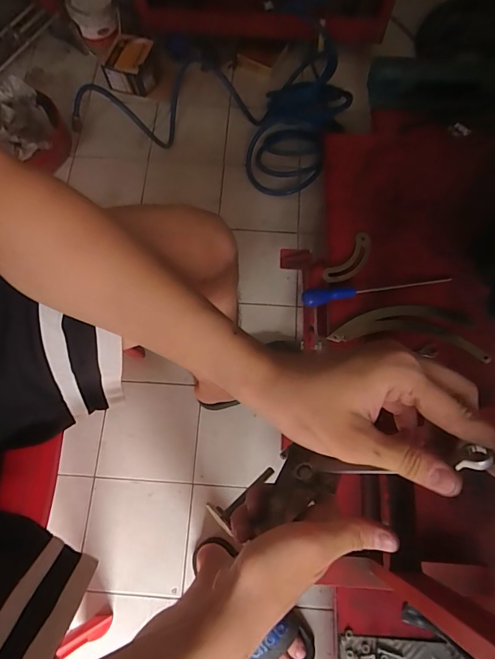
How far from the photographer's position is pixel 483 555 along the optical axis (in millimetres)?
542

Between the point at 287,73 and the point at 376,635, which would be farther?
the point at 287,73

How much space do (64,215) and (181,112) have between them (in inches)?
37.87

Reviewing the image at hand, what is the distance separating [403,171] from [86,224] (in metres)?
0.716

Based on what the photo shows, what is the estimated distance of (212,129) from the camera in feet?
3.365

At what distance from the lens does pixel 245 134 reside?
0.996 metres

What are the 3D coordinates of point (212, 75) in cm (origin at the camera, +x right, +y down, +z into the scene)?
(-9.5, -66.4, 103.7)

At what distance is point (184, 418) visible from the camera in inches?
31.41

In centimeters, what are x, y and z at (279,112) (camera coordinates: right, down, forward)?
(7.7, -52.7, 96.1)

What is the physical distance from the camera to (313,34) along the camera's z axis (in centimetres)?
96.3

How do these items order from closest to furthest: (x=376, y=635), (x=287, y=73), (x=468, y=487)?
(x=376, y=635)
(x=468, y=487)
(x=287, y=73)

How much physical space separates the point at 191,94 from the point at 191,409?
84.0 centimetres

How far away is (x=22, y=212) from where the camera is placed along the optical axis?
0.261m

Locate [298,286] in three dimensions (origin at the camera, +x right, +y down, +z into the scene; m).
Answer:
(0.116, -0.095, 0.885)

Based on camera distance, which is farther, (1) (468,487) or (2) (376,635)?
(1) (468,487)

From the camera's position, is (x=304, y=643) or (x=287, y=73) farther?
(x=287, y=73)

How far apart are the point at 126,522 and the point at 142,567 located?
0.279 feet

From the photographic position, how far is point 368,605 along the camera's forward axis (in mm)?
530

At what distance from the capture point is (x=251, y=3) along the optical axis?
3.344 ft

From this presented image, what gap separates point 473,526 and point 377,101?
799mm

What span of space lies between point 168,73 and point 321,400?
119.5 centimetres

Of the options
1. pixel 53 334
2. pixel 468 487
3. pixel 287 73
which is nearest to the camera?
pixel 53 334

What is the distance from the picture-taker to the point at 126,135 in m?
1.055
